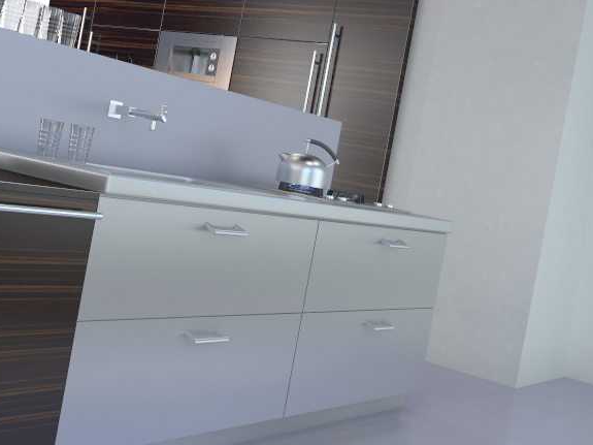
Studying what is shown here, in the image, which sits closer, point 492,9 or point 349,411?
point 349,411

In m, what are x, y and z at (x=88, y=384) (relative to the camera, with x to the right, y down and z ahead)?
(-0.59, 0.46, 2.63)

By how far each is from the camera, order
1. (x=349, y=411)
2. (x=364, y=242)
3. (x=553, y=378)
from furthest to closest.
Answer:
(x=553, y=378) > (x=349, y=411) > (x=364, y=242)

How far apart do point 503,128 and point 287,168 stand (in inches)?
83.3

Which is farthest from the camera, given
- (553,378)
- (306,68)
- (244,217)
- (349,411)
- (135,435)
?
(306,68)

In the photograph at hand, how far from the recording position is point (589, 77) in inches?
215

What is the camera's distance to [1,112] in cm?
305

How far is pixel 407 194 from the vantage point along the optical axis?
5.82 metres

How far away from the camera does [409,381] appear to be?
4.27 meters

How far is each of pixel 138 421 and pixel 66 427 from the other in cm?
29

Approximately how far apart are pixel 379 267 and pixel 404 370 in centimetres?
62

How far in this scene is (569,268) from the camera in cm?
576

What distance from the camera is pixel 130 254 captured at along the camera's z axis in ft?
8.76

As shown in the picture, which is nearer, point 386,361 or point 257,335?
point 257,335

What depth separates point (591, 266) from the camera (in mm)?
5988

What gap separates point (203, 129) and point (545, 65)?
2430 millimetres

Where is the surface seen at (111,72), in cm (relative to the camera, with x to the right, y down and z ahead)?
(-69, -56, 340)

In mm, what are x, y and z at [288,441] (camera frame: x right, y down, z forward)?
(-31, 825, 3500)

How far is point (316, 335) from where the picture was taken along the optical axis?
3.55 metres

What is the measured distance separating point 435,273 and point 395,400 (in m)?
0.62

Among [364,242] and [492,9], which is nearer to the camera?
[364,242]

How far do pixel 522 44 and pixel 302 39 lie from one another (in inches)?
62.3

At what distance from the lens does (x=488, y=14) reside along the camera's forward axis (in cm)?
557
